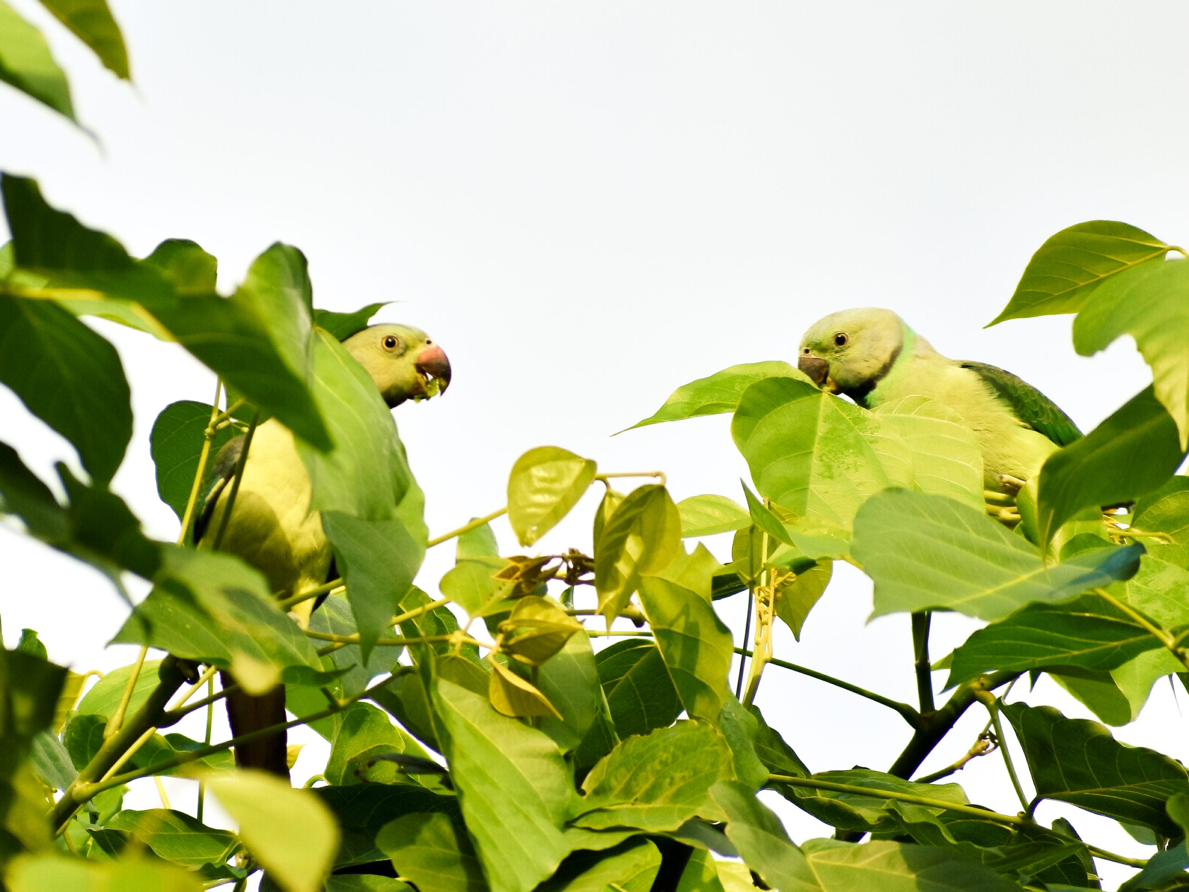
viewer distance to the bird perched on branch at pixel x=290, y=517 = 793 millimeters
